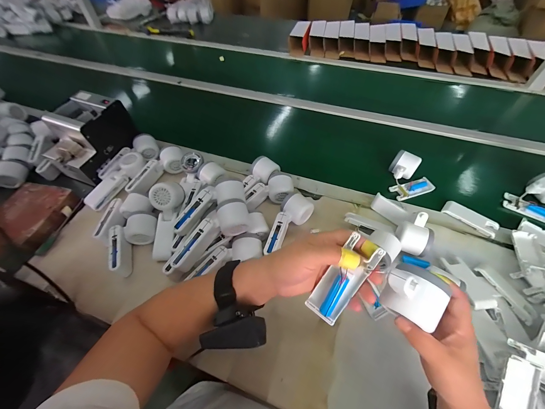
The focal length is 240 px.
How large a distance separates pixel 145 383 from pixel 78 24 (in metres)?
1.46

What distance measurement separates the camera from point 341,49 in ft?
3.13

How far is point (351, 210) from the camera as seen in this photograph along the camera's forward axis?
1.776ft

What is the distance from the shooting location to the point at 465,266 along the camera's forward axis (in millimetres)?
437

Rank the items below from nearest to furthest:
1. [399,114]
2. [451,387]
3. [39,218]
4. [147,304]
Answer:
[451,387], [147,304], [39,218], [399,114]

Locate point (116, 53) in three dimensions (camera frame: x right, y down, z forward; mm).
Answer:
(-827, -801, 1251)

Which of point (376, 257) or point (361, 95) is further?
point (361, 95)

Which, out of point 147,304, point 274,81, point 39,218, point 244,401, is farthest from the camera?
point 274,81

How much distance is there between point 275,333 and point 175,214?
306 millimetres

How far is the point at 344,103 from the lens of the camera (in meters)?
1.55

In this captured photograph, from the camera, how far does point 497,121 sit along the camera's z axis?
0.86 m

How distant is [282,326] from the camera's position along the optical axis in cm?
41.1

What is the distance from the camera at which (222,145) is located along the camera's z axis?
1.05 meters

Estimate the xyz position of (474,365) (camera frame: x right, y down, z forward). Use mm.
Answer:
(210, 167, 245)

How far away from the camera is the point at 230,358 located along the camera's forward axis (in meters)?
0.38

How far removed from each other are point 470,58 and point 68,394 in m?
1.29

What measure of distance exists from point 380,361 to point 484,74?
1026 mm

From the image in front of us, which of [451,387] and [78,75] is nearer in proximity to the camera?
[451,387]

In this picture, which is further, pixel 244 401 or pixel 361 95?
pixel 361 95

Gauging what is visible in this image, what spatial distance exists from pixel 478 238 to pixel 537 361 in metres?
0.23

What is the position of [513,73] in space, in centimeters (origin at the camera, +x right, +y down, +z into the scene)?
(82.0, -44.5, 80.4)

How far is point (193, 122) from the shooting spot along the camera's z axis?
2.970 ft

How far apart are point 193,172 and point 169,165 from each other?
6.5 centimetres
